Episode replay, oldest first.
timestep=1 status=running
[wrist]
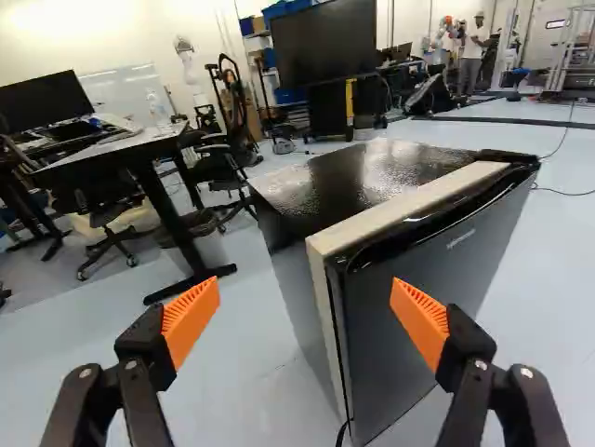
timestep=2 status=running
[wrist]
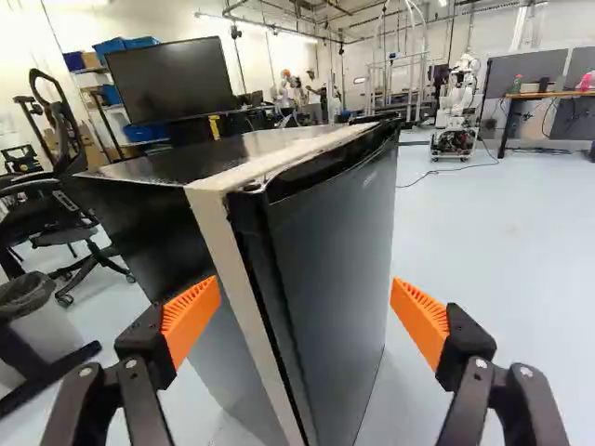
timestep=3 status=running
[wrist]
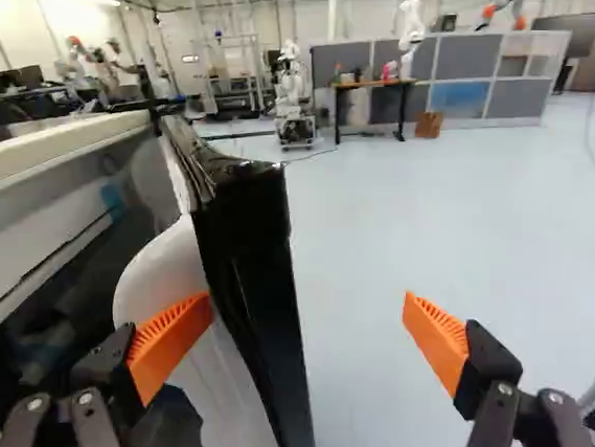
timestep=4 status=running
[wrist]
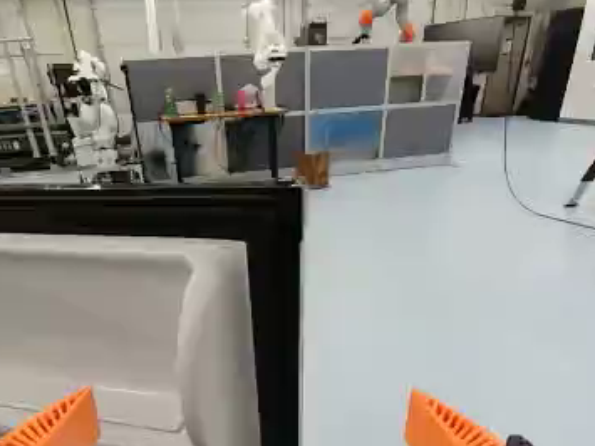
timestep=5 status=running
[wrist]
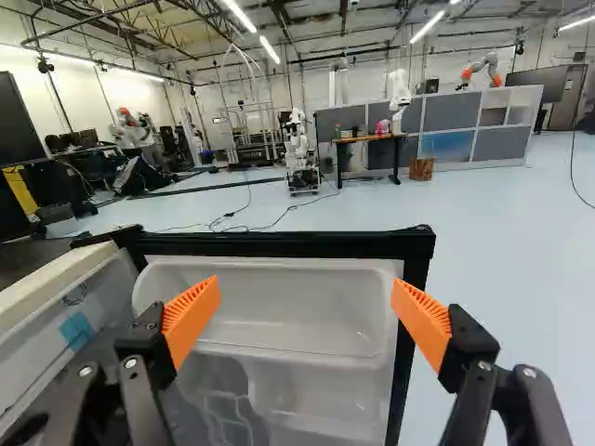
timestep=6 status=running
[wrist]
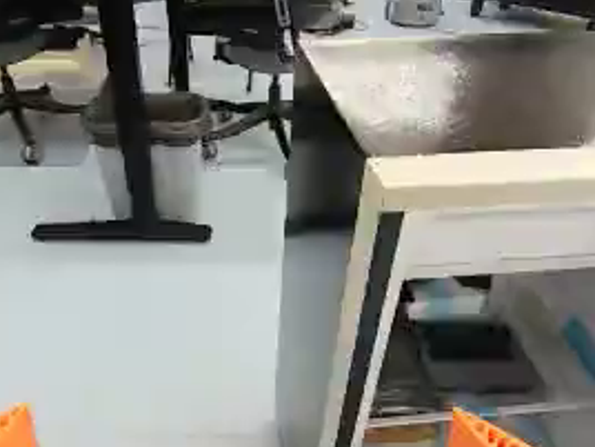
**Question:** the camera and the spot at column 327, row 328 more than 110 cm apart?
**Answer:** no

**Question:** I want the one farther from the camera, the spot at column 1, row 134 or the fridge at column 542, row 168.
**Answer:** spot at column 1, row 134

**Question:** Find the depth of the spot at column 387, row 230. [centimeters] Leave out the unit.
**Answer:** 43

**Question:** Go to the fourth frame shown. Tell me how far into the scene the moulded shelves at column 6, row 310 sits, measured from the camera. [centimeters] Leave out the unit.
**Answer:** 31

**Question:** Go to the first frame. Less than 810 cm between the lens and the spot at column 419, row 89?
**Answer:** yes

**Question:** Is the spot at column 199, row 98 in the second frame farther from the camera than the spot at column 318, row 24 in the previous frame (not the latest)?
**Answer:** no

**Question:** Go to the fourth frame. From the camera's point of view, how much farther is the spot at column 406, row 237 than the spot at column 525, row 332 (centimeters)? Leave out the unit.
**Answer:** 112

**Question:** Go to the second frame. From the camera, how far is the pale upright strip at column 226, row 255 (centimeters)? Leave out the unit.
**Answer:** 21

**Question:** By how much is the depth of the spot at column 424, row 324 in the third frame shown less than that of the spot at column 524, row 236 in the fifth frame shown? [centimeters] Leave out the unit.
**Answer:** 166

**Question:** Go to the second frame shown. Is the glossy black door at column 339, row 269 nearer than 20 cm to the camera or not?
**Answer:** no

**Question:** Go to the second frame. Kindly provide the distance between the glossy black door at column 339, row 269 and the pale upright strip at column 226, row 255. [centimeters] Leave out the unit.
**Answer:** 15

